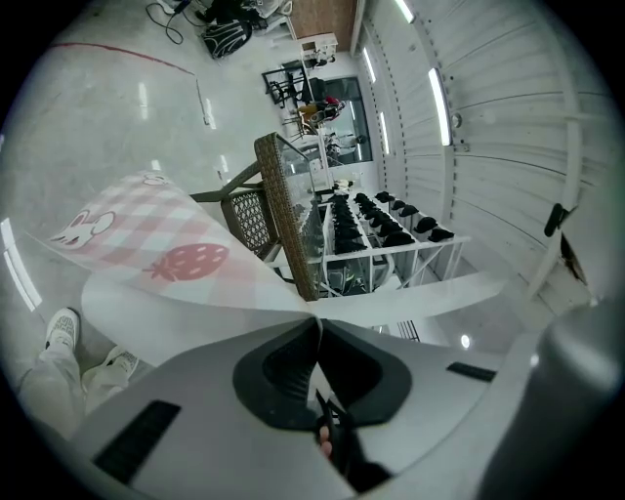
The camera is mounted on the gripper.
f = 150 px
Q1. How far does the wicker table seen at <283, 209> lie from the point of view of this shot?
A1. 40.9 cm or so.

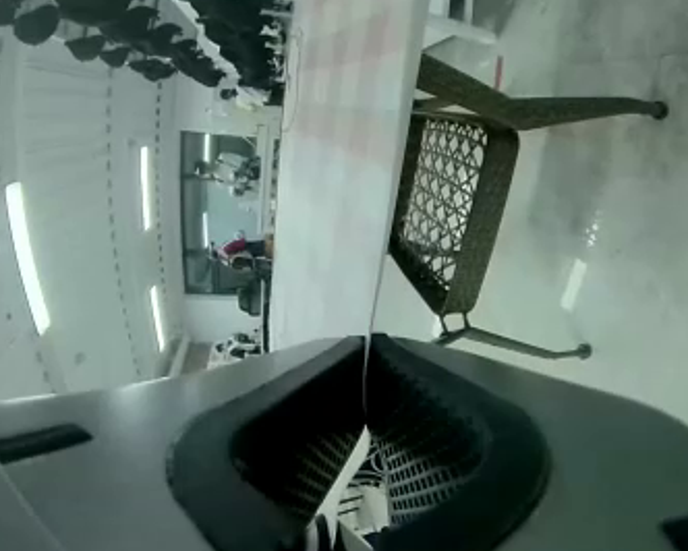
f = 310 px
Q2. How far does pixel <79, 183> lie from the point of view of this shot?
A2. 293.3 cm or so.

